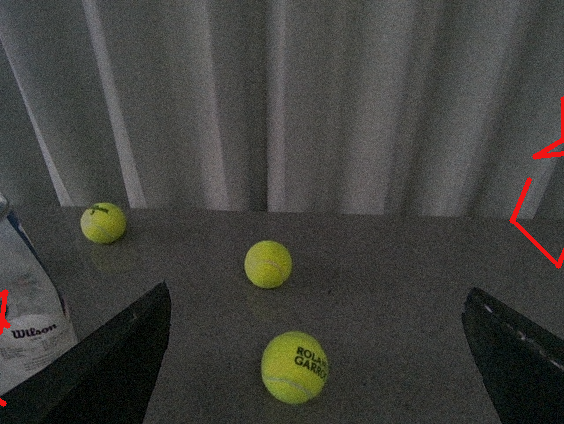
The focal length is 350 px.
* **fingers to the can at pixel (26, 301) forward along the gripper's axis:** 13.1 centimetres
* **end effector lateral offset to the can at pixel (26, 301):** Left by 21.3 centimetres
